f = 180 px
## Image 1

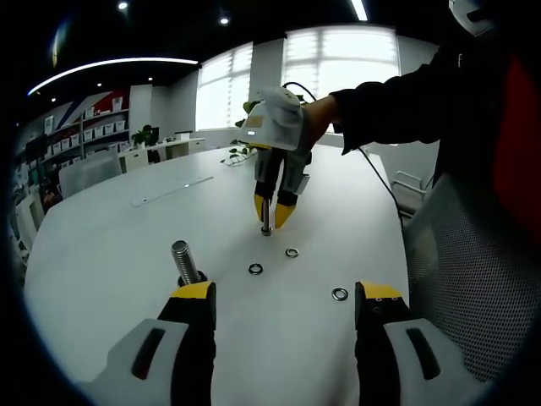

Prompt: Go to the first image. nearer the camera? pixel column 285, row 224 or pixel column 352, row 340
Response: Pixel column 352, row 340.

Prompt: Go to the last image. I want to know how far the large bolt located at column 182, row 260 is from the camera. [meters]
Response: Roughly 0.147 m.

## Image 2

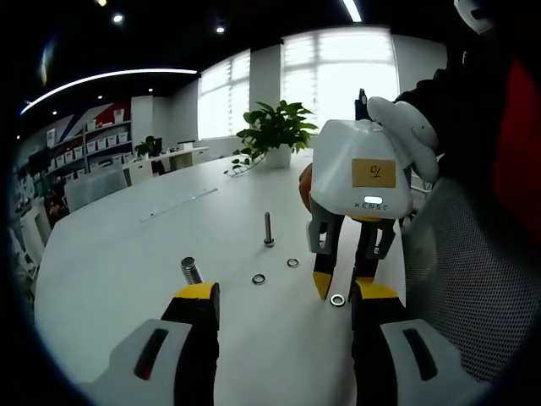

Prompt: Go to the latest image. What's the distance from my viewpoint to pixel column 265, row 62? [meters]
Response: Roughly 2.399 m.

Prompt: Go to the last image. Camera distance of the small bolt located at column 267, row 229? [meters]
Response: Roughly 0.295 m.

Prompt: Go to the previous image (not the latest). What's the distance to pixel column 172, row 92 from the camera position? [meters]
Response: Roughly 4.045 m.

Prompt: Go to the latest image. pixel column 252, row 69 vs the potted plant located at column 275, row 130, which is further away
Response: Pixel column 252, row 69.

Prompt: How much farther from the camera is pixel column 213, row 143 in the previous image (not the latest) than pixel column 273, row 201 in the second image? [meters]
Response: 3.167 m.

